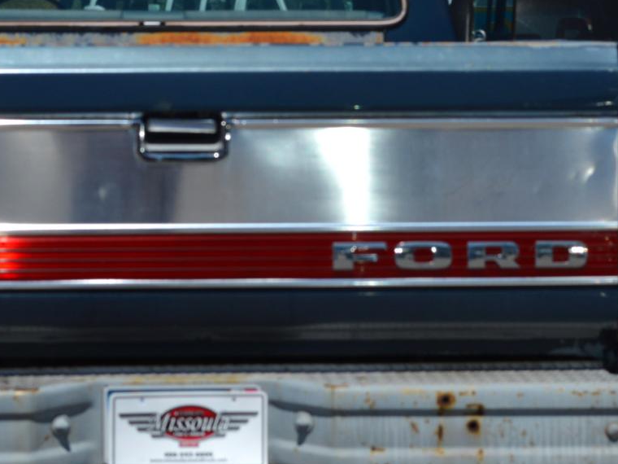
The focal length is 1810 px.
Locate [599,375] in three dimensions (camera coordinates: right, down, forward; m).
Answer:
(0.64, 0.32, 4.05)

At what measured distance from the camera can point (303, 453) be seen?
396 cm

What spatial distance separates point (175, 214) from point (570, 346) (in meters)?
0.93

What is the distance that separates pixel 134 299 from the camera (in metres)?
3.93

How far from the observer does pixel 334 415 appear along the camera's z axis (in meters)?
3.94

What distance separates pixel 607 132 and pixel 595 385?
551mm

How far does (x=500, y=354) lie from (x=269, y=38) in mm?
1403

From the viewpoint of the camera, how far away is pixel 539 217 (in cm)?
400

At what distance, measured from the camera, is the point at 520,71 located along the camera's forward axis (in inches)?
156

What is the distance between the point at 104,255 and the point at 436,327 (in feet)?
2.44

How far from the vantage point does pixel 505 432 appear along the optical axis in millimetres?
3975

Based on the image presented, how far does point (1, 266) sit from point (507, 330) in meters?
1.11

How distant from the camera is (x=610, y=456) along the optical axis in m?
3.99

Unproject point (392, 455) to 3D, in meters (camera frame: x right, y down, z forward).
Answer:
(0.18, 0.48, 3.96)

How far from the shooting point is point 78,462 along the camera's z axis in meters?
3.93

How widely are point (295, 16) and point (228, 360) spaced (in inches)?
58.8

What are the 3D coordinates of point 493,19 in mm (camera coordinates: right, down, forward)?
(606, -697, 5960)

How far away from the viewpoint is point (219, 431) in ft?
13.0
